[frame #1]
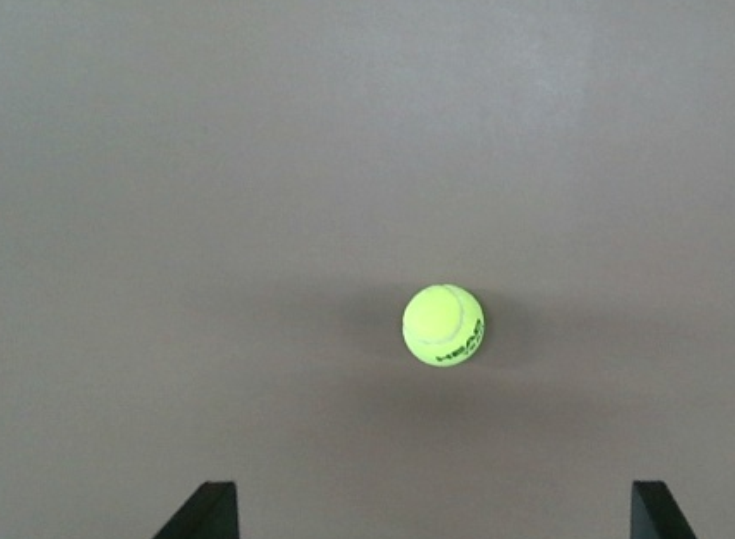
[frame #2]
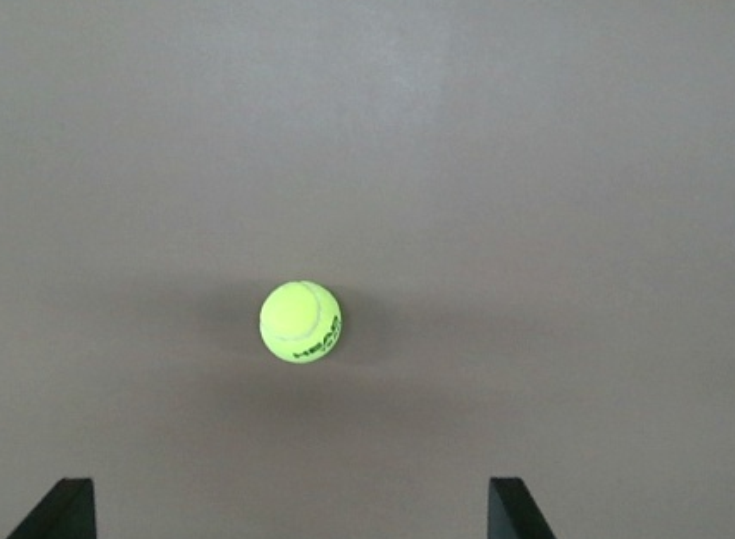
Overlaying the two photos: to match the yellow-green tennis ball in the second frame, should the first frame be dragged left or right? left
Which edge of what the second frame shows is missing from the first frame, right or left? right
